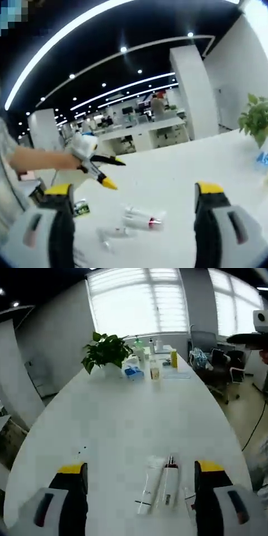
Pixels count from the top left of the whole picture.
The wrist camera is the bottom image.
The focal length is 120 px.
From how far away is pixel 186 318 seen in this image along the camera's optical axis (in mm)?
1625

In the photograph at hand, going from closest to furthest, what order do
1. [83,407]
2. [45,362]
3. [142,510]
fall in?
[142,510] → [83,407] → [45,362]

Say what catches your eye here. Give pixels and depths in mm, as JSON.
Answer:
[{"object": "flat tubes", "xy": [149, 486], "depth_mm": 261}]

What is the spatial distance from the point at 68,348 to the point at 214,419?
2.616 m

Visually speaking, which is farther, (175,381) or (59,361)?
(59,361)

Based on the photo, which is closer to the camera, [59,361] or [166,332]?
[166,332]

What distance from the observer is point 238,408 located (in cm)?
120.5

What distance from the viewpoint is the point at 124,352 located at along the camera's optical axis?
792mm

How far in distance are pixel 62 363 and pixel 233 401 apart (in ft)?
10.950

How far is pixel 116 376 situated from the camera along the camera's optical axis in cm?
87.8

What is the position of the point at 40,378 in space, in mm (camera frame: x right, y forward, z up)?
(-2472, 2344, 654)

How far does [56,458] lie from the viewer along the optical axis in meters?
0.385

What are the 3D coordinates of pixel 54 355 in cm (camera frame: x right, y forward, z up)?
(-177.2, 205.5, 106.8)

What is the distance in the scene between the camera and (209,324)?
1.529 m

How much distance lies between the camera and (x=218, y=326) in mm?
1493

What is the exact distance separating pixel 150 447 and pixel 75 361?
2.456 metres

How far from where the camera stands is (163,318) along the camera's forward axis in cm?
169.8

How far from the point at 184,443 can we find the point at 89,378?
3.087ft
